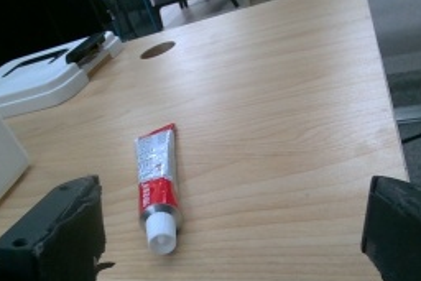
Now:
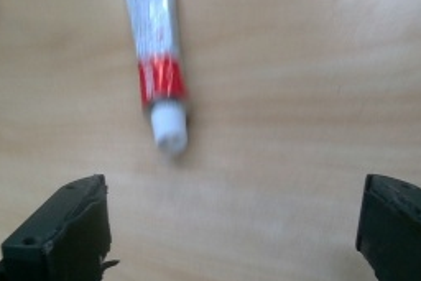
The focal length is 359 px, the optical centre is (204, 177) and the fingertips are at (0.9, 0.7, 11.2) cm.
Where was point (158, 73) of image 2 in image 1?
[154, 191]
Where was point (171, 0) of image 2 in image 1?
[171, 146]
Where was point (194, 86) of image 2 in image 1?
[186, 205]
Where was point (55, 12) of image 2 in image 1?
[79, 164]
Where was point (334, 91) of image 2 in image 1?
[303, 197]
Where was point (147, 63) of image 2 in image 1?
[146, 185]
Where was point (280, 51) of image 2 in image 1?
[256, 174]
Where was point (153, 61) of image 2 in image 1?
[151, 183]
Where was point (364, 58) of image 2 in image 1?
[325, 172]
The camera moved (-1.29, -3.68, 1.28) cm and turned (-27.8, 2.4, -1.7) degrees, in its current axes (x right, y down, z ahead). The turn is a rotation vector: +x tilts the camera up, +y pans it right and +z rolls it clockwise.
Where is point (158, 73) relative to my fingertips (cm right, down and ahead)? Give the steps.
Same point in image 1: (154, 191)
Lens distortion: small
With the camera's turn undone = (154, 191) rotated by (27.8, -2.4, 1.7) degrees = (134, 3)
Disparity in y = 3 − 73 = -70 px
Pixels from centre = 3 − 177 = -174 px
Depth = (focal length × move down − pixels from centre × move ahead) / disparity = (359 × (-3.68) − (-174) × 1.28) / (-70) = (-1321.12 − (-222.72)) / (-70) = -1098.4 / (-70) = 15.7 cm
Right of the camera = (x − centre x) × depth / focal length = (158 − 204) × 15.7 / 359 = -2.0 cm
Down from the camera = (y − centre y) × depth / focal length = (73 − 177) × 15.7 / 359 = -4.5 cm
Offset = (right, down, depth) − fingertips = (-2.0, -4.5, 15.7) − (0.9, 0.7, 11.2) = (-2.9, -5.2, 4.5) cm
Between the fingers? no
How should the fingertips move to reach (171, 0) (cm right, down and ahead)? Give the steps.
Same point in image 1: (171, 146)
Lens distortion: small
With the camera's turn undone = (171, 146) rotated by (27.8, -2.4, 1.7) degrees = (152, -56)
Disparity in y = -56 − 0 = -56 px
Pixels from centre = -56 − 177 = -233 px
Depth = (focal length × move down − pixels from centre × move ahead) / disparity = (359 × (-3.68) − (-233) × 1.28) / (-56) = (-1321.12 − (-298.24)) / (-56) = -1022.88 / (-56) = 18.3 cm
Right of the camera = (x − centre x) × depth / focal length = (171 − 204) × 18.3 / 359 = -1.7 cm
Down from the camera = (y − centre y) × depth / focal length = (0 − 177) × 18.3 / 359 = -9.0 cm
Offset = (right, down, depth) − fingertips = (-1.7, -9.0, 18.3) − (0.9, 0.7, 11.2) = (-2.6, -9.7, 7.1) cm
Between the fingers? no
